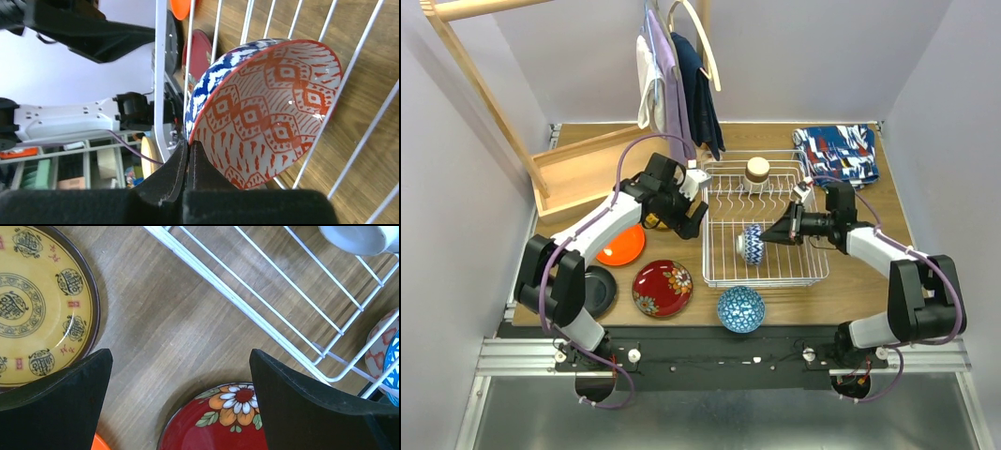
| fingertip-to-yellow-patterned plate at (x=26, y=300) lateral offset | 5.2 inches to the left. |
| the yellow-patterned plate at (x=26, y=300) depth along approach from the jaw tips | 2.8 inches. |
